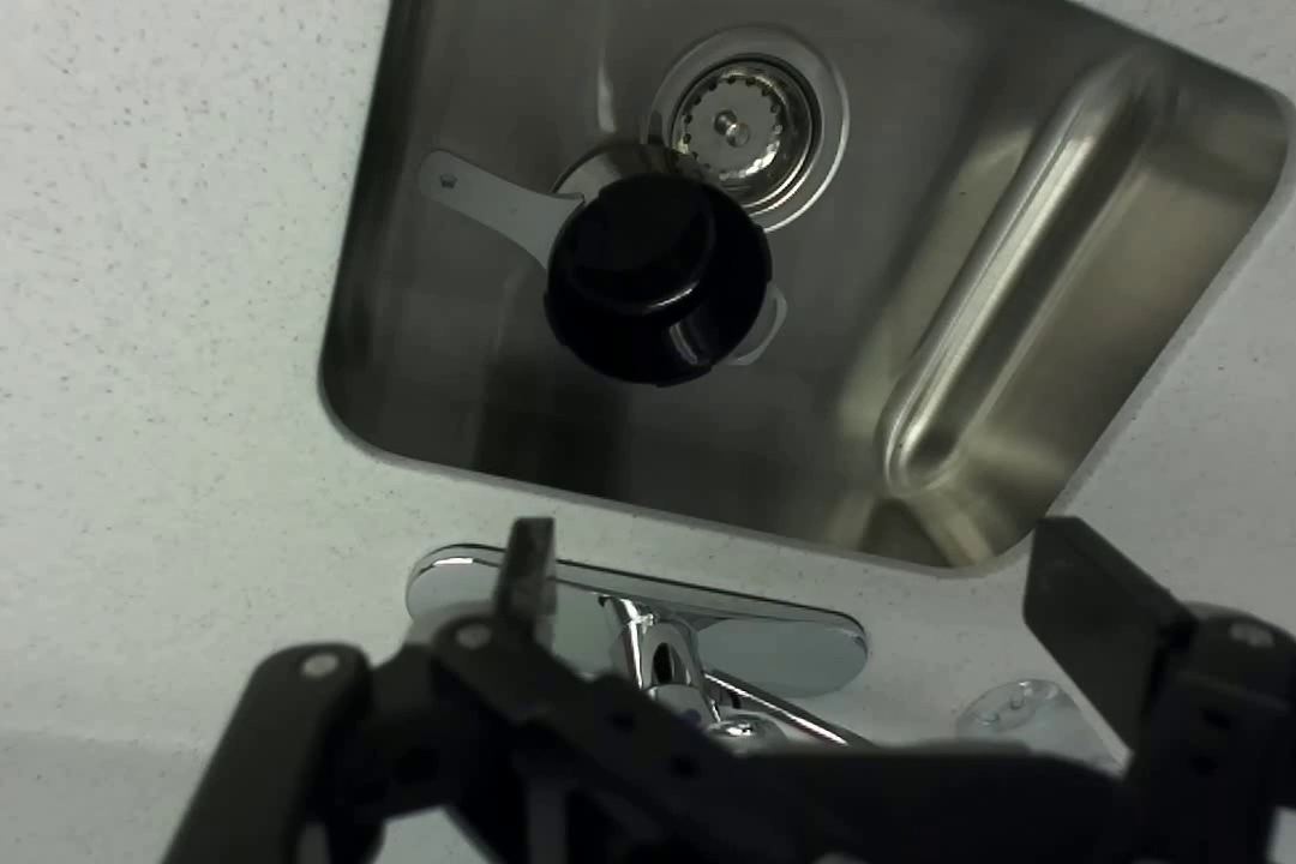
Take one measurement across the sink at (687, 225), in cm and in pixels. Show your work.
True span ≈ 38.6 cm
Endpoints: (359, 160), (1194, 326)
Span in pixels = √((1194 − 359)² + (326 − 160)²) = 851 px
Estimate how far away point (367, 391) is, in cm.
45.7
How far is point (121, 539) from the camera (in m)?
0.404
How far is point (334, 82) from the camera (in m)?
0.315
